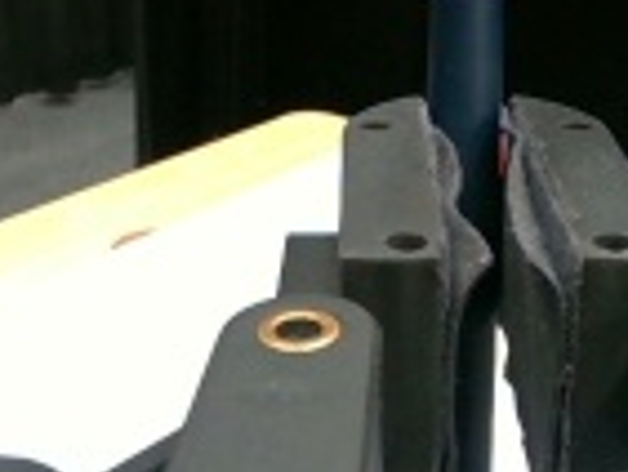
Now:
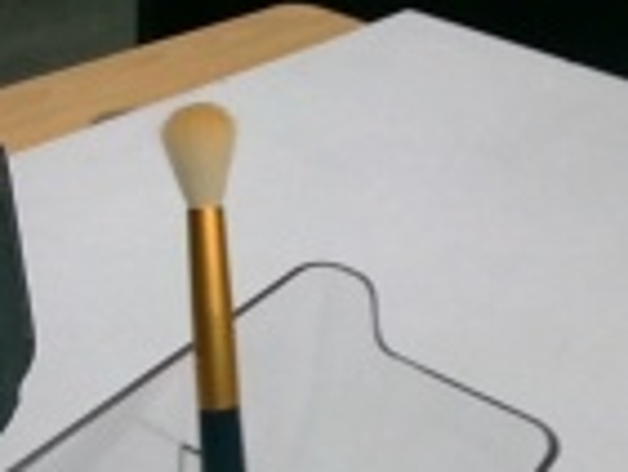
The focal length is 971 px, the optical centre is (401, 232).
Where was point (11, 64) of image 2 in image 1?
[10, 184]
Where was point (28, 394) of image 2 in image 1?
out of view
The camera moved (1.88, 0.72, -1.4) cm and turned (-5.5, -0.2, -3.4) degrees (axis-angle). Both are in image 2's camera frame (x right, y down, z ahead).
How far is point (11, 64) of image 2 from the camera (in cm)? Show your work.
Match in image 1: (10, 184)
Lens distortion: small
Without the rotation = (10, 184) rotated by (5.5, 0.2, 3.4) degrees = (16, 67)
Disparity in x = 16 − 11 = 5 px, too small to triangulate
Depth ≈ 222.9 cm
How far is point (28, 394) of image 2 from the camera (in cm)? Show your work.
Match in image 1: out of view, so can't triangulate
Depth ≈ 30.5 cm
